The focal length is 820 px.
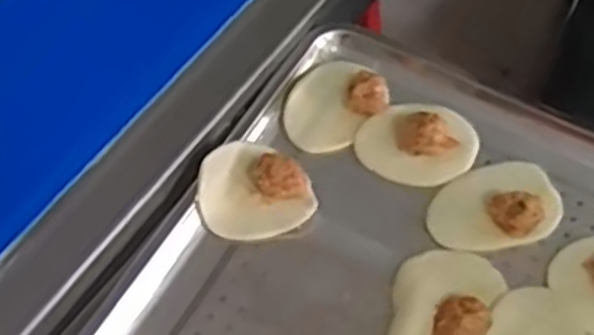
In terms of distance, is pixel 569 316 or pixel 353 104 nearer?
pixel 569 316

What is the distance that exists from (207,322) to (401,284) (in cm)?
15.5

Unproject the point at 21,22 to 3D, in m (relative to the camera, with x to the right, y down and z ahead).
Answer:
(-0.254, -0.134, 0.752)

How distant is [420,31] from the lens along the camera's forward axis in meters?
1.865

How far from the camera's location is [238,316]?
0.652m

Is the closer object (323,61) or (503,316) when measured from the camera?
(503,316)

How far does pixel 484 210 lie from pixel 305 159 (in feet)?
0.524

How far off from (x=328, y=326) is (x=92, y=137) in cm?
24.7

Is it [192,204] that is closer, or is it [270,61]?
[192,204]

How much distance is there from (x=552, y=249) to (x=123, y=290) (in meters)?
0.351

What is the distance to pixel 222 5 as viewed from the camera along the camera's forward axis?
76.3 centimetres

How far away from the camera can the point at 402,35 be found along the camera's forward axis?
1871 mm

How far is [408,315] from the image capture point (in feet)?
2.091

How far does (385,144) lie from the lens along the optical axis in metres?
0.725

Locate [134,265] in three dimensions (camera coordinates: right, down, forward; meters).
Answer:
(-0.130, 0.078, 0.663)

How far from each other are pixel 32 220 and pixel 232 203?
15.8 cm

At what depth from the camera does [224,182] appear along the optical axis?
691 millimetres

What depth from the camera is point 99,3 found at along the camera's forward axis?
2.474 ft

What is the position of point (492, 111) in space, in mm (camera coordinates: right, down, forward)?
(185, -53, 767)

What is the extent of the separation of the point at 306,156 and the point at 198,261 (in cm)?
13.4

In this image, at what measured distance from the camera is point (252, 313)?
653mm
